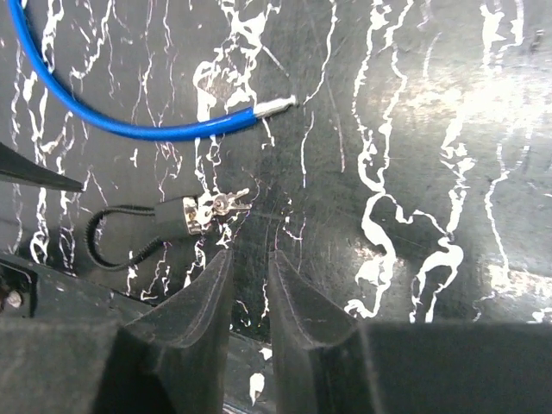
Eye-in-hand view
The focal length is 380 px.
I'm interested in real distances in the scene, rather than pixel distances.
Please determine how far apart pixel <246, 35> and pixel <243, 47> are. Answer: 0.009m
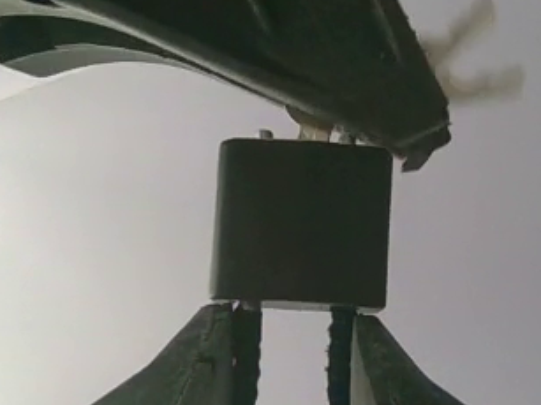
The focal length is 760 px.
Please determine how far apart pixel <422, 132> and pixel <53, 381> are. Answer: 0.839m
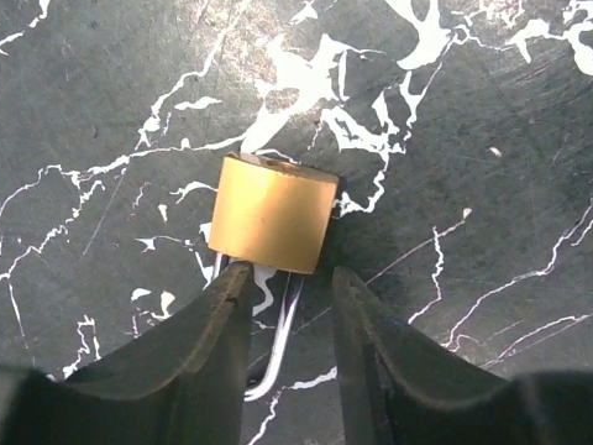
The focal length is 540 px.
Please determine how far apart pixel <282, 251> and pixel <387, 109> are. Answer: 0.046m
